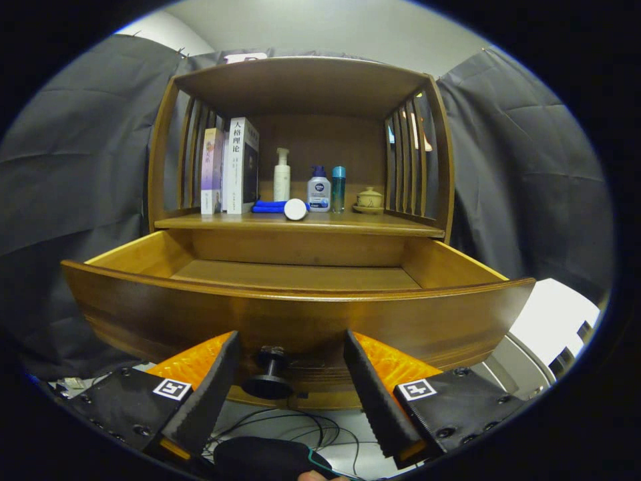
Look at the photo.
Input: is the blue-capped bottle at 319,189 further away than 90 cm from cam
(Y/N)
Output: N
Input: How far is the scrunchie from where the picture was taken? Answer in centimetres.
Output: There isn't a scrunchie in this view.
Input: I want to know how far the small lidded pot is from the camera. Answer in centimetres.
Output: 57 cm or so.
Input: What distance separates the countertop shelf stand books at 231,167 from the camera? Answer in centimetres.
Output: Approximately 44 cm.
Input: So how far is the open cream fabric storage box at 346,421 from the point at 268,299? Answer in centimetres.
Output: I can't answer that: there isn't an open cream fabric storage box in the photo.
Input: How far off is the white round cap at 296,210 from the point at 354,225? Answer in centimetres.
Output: Somewhere around 10 cm.
